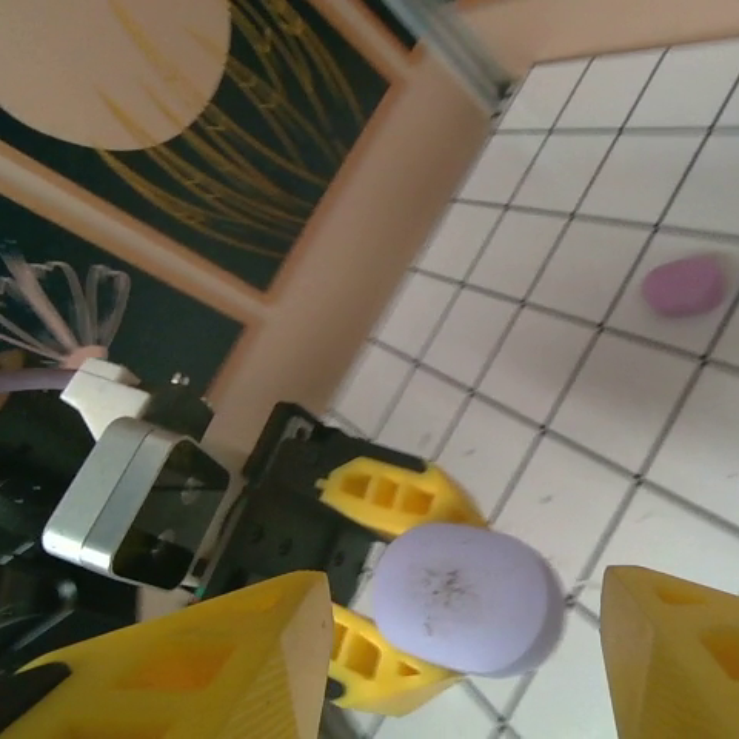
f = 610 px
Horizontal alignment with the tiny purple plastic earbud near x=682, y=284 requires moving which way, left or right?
right
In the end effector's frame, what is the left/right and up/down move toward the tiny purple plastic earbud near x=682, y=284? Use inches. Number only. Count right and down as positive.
(6.7, 2.7)
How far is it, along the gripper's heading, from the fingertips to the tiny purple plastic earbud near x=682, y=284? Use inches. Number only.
14.6
